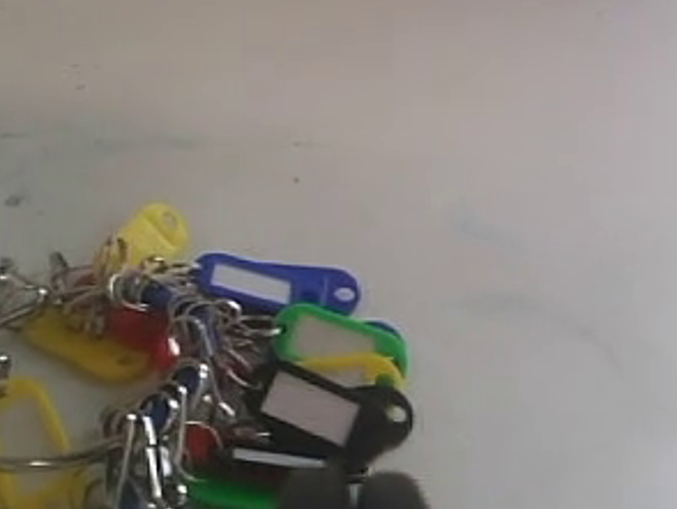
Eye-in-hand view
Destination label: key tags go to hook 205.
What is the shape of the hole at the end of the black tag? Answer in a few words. Round
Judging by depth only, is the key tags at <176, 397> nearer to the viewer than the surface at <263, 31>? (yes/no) Yes.
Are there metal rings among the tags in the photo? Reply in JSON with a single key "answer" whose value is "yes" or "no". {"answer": "yes"}
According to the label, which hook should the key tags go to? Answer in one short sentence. The key tags should go to hook 205.
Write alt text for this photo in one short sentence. A pile of colorful plastic key tags and metal rings lies on a pale surface.
